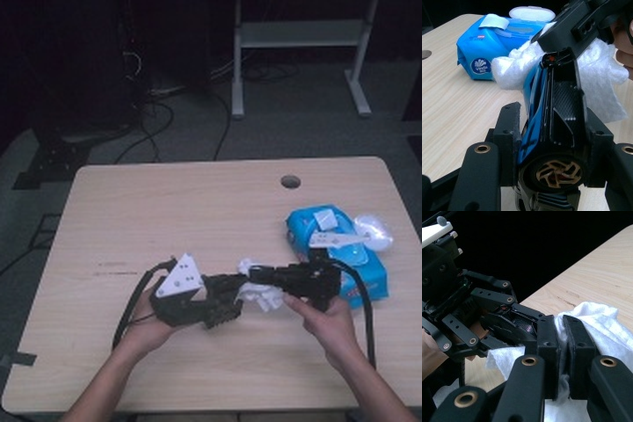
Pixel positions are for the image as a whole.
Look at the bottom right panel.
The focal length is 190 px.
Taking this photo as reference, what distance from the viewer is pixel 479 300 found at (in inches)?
7.35

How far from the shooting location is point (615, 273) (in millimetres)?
386

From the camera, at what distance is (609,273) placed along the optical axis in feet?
1.312

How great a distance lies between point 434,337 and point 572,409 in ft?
0.423

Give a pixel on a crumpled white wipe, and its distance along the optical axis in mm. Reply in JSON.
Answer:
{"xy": [611, 338], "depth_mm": 92}

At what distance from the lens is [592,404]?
69 millimetres

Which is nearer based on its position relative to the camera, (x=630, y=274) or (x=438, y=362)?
(x=438, y=362)

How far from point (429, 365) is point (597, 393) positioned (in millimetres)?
277

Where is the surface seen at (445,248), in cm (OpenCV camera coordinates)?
(-7.0, -5.8, 16.8)

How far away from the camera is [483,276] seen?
0.641ft

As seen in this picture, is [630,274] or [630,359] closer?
[630,359]

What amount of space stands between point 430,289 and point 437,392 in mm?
1543

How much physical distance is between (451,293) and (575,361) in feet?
0.479

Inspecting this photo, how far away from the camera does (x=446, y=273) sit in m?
0.171

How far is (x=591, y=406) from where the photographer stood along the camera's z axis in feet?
0.229

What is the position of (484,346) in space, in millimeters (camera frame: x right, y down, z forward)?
(-33, 23, 148)

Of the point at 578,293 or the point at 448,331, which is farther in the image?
the point at 578,293

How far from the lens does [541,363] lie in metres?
0.066
